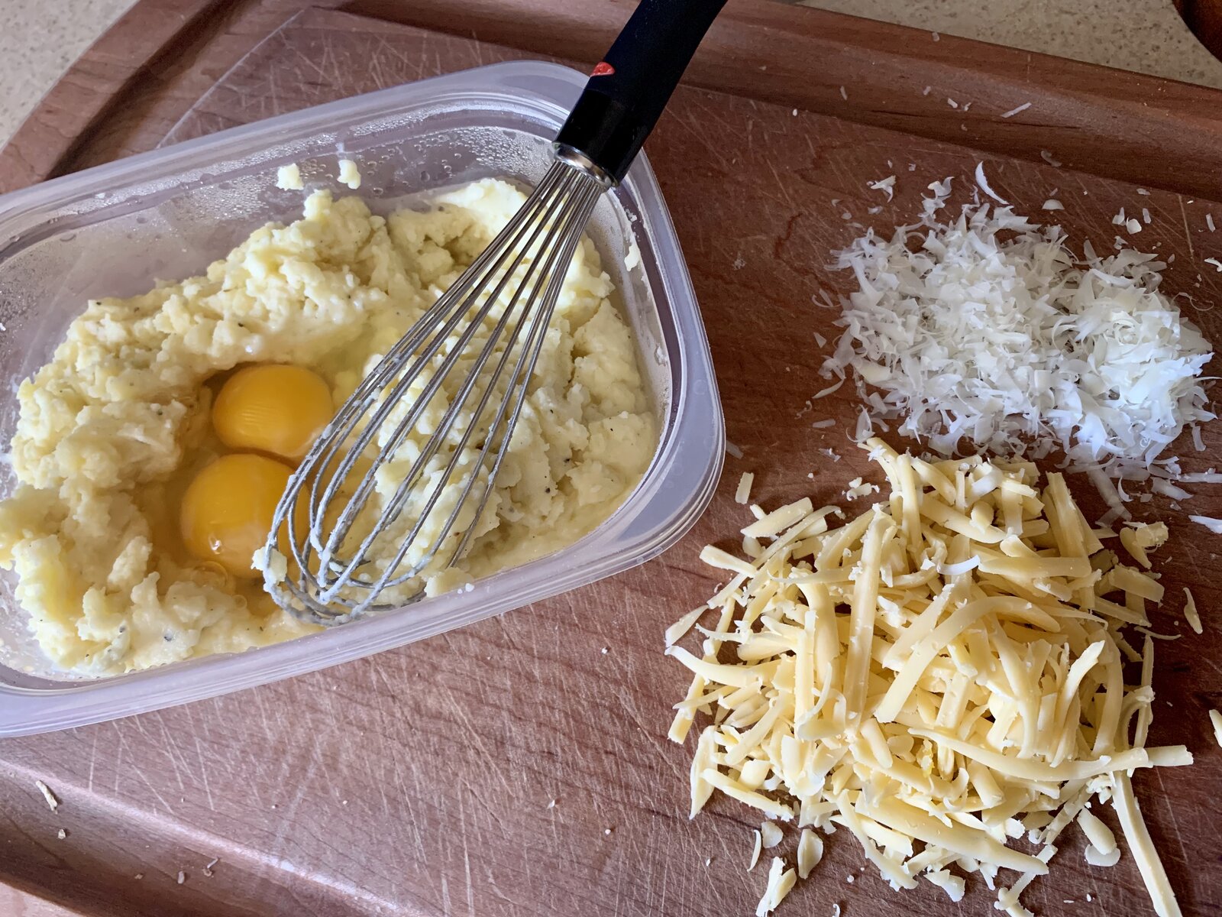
Input: How wide is the egg yolk at (234, 510), for grasping purposes?
A: 7.4 cm B: 15.3 cm C: 1.7 cm D: 3.6 cm
Output: D: 3.6 cm
Input: How far is the metal whisk wire at (423, 371) from the pile of white grated cheese at (1017, 341)?
A: 17.8 cm B: 8.9 cm C: 35.4 cm D: 4.5 cm
Output: A: 17.8 cm
Input: Which of the pile of white grated cheese at (1017, 341) and the metal whisk wire at (423, 371) is the physically bigger object?
A: the metal whisk wire B: the pile of white grated cheese
Output: A: the metal whisk wire
Input: From this vantage point, how far off is the pile of white grated cheese at (1017, 341)?
A: 18.9 cm B: 33.0 cm
Output: B: 33.0 cm
